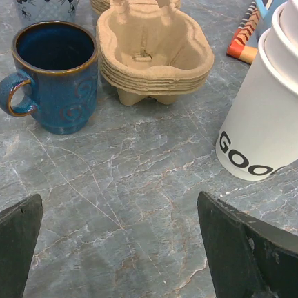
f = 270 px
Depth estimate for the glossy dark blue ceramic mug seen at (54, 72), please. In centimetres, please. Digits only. 18.6
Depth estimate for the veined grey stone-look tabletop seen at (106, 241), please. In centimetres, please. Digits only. 21.1
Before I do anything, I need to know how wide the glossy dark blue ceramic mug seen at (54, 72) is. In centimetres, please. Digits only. 6.6
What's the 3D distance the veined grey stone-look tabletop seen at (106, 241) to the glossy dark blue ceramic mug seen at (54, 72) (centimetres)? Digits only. 13.0
